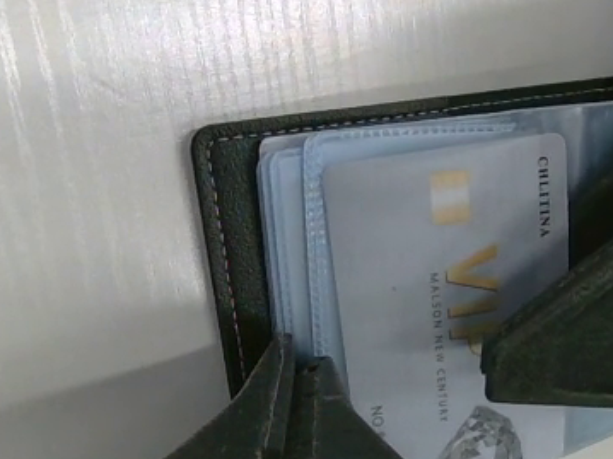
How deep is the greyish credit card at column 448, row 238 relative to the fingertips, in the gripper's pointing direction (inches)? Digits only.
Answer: 0.9
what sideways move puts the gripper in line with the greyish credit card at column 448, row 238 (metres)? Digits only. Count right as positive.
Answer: 0.031
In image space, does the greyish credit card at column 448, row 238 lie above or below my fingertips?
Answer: above
